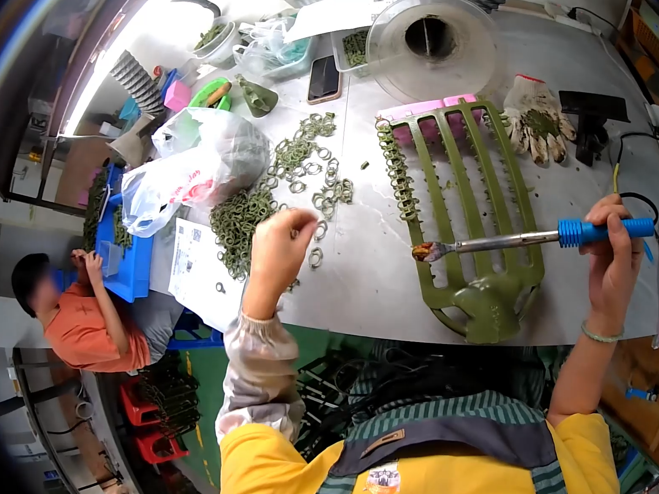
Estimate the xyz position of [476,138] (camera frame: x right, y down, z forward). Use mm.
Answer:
(202, -155, 300)

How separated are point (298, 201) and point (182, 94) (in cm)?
73.7

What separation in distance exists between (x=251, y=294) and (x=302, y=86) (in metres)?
0.496

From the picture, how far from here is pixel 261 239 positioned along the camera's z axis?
0.320m

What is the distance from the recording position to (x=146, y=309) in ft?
3.011

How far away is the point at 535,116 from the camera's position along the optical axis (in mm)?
313

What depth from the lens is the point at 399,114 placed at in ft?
1.158

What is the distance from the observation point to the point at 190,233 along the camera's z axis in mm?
618

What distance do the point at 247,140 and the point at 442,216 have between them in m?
0.404

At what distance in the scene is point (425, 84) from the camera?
40.2cm

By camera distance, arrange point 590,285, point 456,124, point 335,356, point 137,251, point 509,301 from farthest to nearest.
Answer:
point 335,356 > point 137,251 > point 456,124 > point 509,301 > point 590,285

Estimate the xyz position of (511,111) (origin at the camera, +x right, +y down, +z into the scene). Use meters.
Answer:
(0.315, -0.248, 0.331)

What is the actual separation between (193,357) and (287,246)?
6.228 feet

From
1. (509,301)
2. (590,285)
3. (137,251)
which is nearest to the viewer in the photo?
(590,285)

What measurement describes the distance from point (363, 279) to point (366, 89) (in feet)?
1.249

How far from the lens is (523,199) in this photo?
0.897ft

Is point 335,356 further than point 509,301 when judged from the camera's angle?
Yes

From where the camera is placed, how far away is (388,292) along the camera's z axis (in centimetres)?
39.8

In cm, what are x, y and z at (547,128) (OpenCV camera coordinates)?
(37.7, -21.8, 30.1)

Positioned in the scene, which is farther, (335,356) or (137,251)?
(335,356)

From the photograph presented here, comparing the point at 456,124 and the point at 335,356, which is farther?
the point at 335,356

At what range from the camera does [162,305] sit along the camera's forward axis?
95.6cm

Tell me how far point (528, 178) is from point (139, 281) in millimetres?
1015
